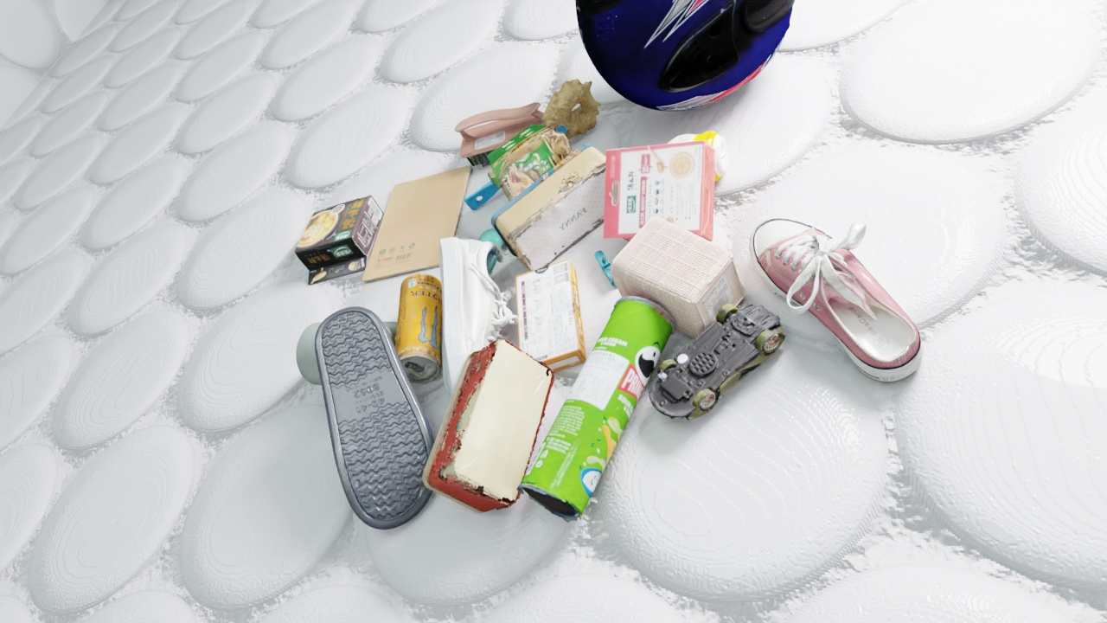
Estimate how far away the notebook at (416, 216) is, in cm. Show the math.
Edge pixels: (469, 166), (364, 281)
Physical size parallel to the image plane ≈ 23.8 cm
Size in pixels = √((469 - 364)² + (281 - 166)²) = 156 px
Focal length ≈ 790 px
Depth = focal length × physical size / size in pixels = 790 × 23.8 / 156 = 120.5 cm
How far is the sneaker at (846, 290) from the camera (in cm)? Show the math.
Edge pixels: (799, 222), (881, 381)
Physical size parallel to the image plane ≈ 17.8 cm
Size in pixels = √((881 - 799)² + (381 - 222)²) = 179 px
Depth = focal length × physical size / size in pixels = 790 × 17.8 / 179 = 78.6 cm
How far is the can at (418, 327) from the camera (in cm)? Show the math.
Edge pixels: (418, 272), (417, 383)
Physical size parallel to the image plane ≈ 14.2 cm
Size in pixels = √((418 - 417)² + (383 - 272)²) = 111 px
Depth = focal length × physical size / size in pixels = 790 × 14.2 / 111 = 101.1 cm
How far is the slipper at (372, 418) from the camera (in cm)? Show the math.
Edge pixels: (354, 307), (399, 526)
Physical size parallel to the image plane ≈ 26.2 cm
Size in pixels = √((399 - 354)² + (526 - 307)²) = 224 px
Depth = focal length × physical size / size in pixels = 790 × 26.2 / 224 = 92.4 cm
